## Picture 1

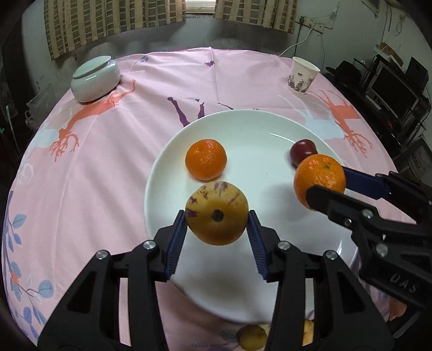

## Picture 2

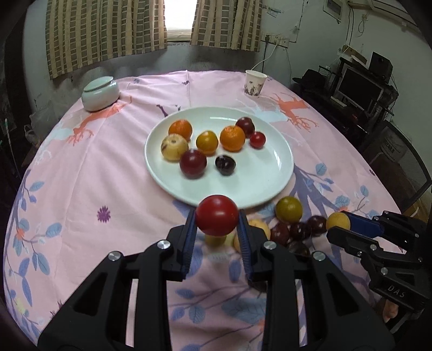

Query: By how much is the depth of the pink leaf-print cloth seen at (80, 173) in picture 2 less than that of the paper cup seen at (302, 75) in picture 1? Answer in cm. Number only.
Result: 5.7
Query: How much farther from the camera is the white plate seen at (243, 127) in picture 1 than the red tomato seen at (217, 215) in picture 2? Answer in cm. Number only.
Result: 12.1
